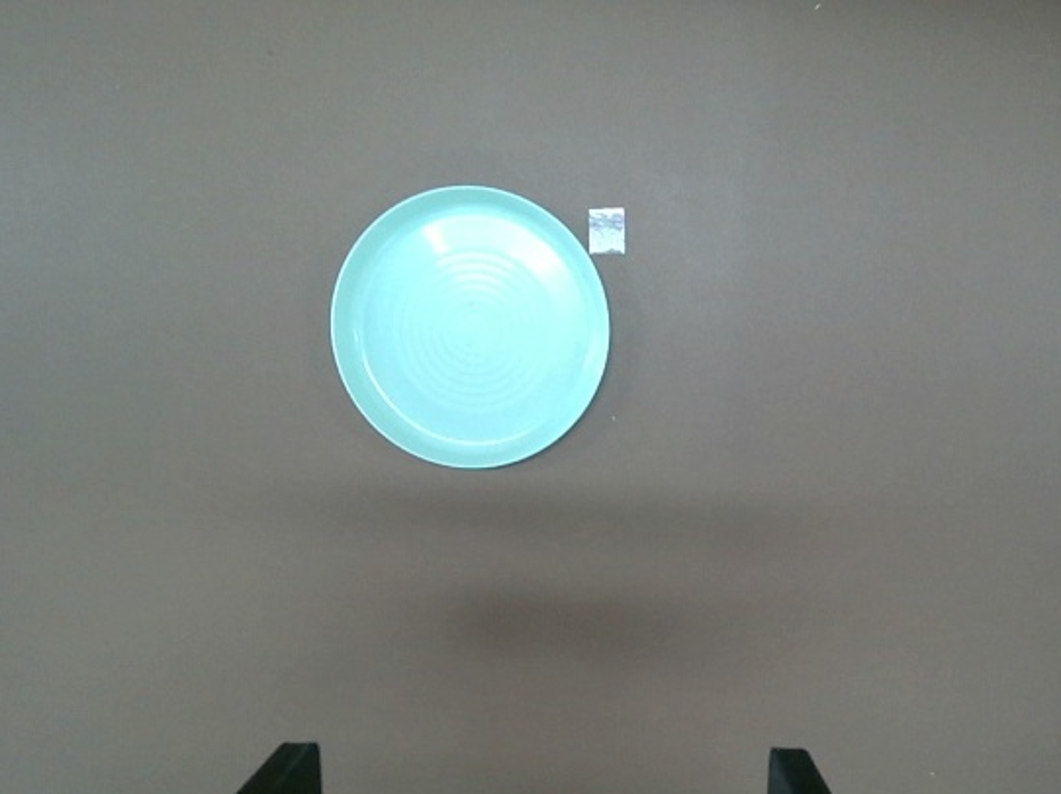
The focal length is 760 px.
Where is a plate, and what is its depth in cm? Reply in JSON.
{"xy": [468, 302], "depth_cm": 51.0}
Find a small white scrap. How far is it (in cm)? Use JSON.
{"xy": [603, 220], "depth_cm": 50.4}
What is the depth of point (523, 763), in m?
0.573
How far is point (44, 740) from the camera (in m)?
0.567
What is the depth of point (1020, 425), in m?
0.530
